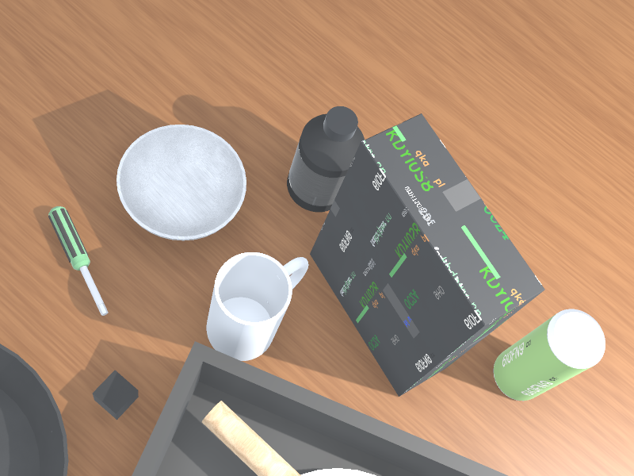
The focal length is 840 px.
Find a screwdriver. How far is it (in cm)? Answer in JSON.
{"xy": [74, 250], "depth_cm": 79.2}
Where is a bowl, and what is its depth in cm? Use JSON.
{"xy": [181, 182], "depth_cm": 85.4}
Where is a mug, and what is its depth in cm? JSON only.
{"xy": [250, 301], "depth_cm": 81.7}
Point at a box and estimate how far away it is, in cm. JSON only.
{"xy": [418, 255], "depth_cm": 64.4}
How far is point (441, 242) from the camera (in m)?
0.62
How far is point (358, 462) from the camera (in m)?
0.78
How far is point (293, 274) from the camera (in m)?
0.79
